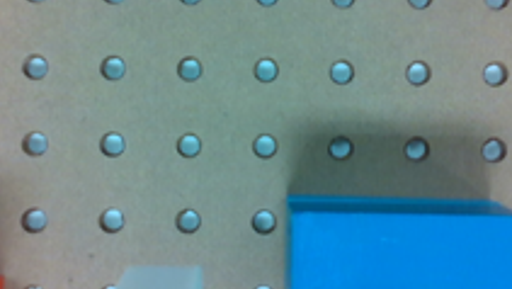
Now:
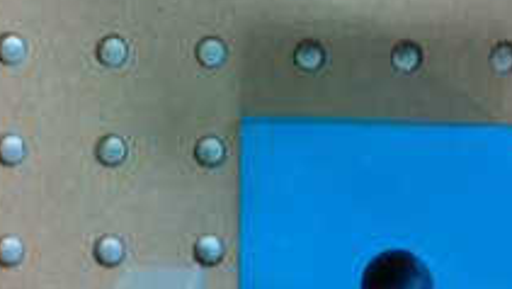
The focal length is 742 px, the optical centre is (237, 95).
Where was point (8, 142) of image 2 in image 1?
[110, 213]
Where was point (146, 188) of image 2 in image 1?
[215, 250]
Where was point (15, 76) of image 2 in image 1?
[117, 165]
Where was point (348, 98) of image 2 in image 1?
[370, 182]
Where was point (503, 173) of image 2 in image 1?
[487, 251]
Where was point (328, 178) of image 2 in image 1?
[357, 254]
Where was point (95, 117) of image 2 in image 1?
[177, 196]
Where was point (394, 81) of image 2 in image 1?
[406, 168]
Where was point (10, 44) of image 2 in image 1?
[112, 140]
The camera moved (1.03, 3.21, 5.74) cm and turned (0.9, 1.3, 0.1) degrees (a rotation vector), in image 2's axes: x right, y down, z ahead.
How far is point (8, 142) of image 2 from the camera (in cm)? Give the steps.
Same point in image 1: (110, 213)
Lens distortion: small
Corrected for the turn = (110, 213) rotated by (-0.9, -1.3, -0.1) degrees = (92, 226)
Disparity in x = 92 − 8 = 84 px
Pixels from centre = 92 − 237 = -145 px
Depth = (focal length × move right − pixels from centre × move ahead) ÷ disparity = (742 × 1.03 − (-145) × 5.74) ÷ 84 = (764.26 − (-832.3)) ÷ 84 = 1596.56 ÷ 84 = 19.0 cm
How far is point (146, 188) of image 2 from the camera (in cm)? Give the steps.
Same point in image 1: (215, 250)
Lens distortion: small
Corrected for the turn = (215, 250) rotated by (-0.9, -1.3, -0.1) degrees = (198, 262)
Disparity in y = 262 − 188 = 74 px
Pixels from centre = 262 − 95 = 167 px
Depth = (focal length × move down − pixels from centre × move ahead) ÷ disparity = (742 × 3.21 − 167 × 5.74) ÷ 74 = (2381.82 − 958.58) ÷ 74 = 1423.24 ÷ 74 = 19.2 cm
